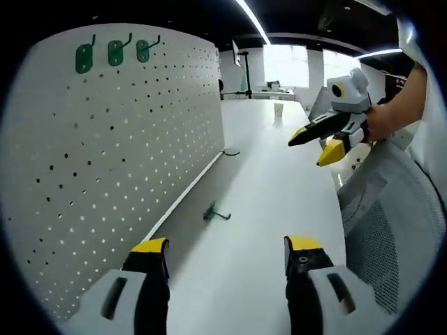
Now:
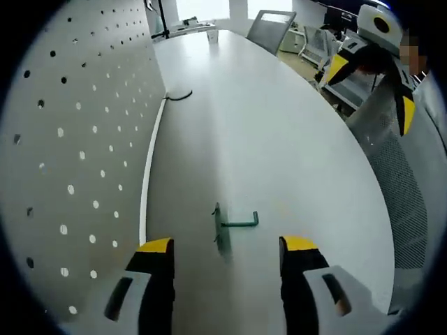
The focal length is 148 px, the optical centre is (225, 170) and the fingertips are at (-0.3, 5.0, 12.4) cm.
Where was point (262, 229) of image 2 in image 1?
[231, 222]
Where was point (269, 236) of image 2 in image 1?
[230, 226]
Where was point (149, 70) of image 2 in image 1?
[212, 120]
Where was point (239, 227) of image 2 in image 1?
[219, 216]
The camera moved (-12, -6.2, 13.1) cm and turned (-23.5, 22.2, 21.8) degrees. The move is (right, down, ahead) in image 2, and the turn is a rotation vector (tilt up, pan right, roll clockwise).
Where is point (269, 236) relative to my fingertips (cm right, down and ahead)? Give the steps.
Match in image 1: (230, 226)
Lens distortion: small
Corrected for the turn = (230, 226) rotated by (23.5, -22.2, -21.8) degrees = (182, 170)
Parallax in x = 182 - 269 = -87 px
Pixels from centre = 182 - 225 = -43 px
Depth = (focal length * move right - pixels from centre * move ahead) / parallax = (148 * (-12) - (-43) * 13.1) / (-87) = (-1776 - (-563.3)) / (-87) = -1212.7 / (-87) = 13.9 cm
Right of the camera ≈ 4.6 cm
Down from the camera ≈ 7.0 cm
From the fingertips = (right, down, depth) - fingertips = (4.6, 7.0, 13.9) - (-0.3, 5.0, 12.4) = (4.9, 2.0, 1.5) cm
Is that point where the fingertips would close? no
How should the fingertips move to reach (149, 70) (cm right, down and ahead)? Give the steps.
Match in image 1: (212, 120)
Lens distortion: too large to triangulate
Depth ≈ 17.6 cm
Right of the camera ≈ -12.4 cm
Down from the camera ≈ -16.2 cm
From the fingertips = (right, down, depth) - fingertips = (-12.4, -16.2, 17.6) - (-0.3, 5.0, 12.4) = (-12.1, -21.2, 5.2) cm
Is that point where the fingertips would close? no
